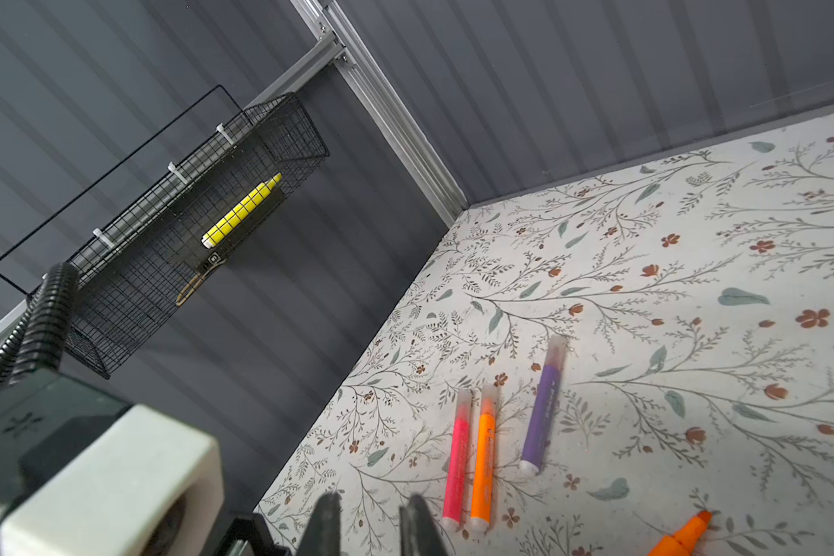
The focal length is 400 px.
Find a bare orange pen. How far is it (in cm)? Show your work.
Pixel: (486, 426)
Edges: (478, 531), (492, 383)
Apparent size = sqrt((492 - 478)^2 + (531 - 383)^2) = 149 px
Real size: about 13.2 cm
Depth = focal length * real size / apparent size = 400 * 13.2 / 149 = 35.4 cm
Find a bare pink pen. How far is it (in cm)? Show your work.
Pixel: (459, 454)
Edges: (450, 530), (466, 389)
Apparent size = sqrt((466 - 450)^2 + (530 - 389)^2) = 142 px
Real size: about 13.1 cm
Depth = focal length * real size / apparent size = 400 * 13.1 / 142 = 36.9 cm
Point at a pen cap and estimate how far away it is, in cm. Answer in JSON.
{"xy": [557, 342], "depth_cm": 39.2}
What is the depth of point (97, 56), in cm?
52.4
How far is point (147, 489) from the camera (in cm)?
7.0
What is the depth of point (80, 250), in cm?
49.8
